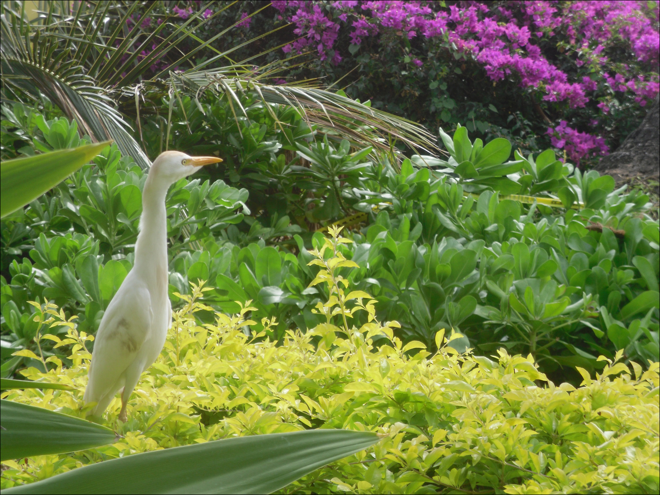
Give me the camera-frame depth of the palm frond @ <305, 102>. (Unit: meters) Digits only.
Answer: 1.90
